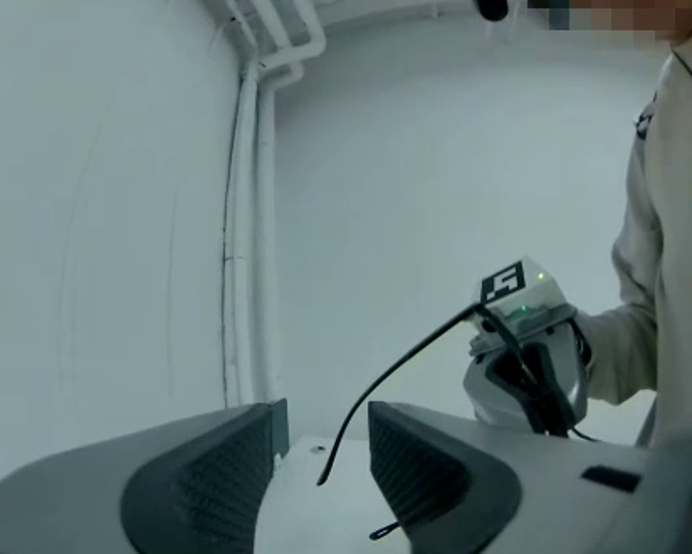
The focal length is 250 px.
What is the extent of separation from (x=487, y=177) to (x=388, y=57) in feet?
3.390

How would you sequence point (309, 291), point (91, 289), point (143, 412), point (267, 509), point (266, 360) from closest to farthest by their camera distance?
point (91, 289), point (143, 412), point (267, 509), point (266, 360), point (309, 291)

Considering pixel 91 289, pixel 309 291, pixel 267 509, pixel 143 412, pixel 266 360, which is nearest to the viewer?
pixel 91 289

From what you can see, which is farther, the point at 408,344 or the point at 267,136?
the point at 267,136

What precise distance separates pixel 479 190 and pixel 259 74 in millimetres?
1355

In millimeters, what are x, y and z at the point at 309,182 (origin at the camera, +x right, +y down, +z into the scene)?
(-173, -468, 1197)

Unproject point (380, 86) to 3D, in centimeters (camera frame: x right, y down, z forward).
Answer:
(21.5, -110.1, 127.7)

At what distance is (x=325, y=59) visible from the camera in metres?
1.416

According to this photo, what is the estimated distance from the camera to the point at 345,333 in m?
1.020

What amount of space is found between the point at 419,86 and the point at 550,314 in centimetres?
154.5

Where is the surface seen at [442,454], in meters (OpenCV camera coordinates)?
(0.026, 0.045, 0.055)

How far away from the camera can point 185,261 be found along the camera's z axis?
69.6 centimetres

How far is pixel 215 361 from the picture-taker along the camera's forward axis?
75.9 centimetres

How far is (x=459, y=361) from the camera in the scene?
36.31 inches

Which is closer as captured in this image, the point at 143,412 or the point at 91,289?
the point at 91,289

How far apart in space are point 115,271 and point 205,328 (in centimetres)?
34.9

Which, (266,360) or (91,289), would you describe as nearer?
(91,289)

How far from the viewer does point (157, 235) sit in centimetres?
59.4

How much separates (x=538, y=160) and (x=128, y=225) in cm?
165.3

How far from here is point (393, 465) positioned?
7.6cm

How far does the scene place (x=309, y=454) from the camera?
2.703ft

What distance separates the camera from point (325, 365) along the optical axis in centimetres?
100.3

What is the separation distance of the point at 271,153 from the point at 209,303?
87.6 centimetres
